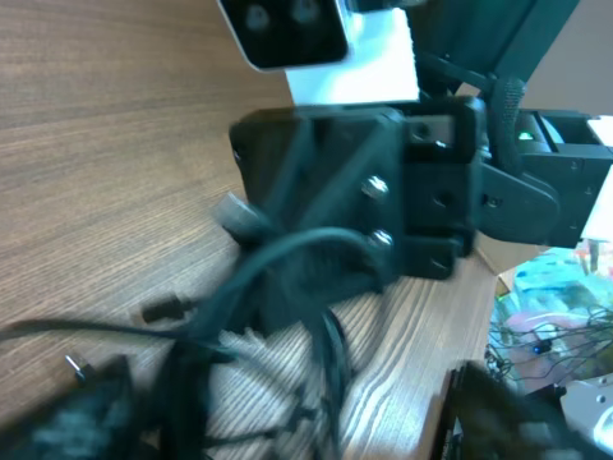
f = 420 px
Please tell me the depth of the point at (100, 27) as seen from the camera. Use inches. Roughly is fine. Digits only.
18

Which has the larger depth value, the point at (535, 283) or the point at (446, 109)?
point at (535, 283)

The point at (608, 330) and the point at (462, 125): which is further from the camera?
point at (608, 330)

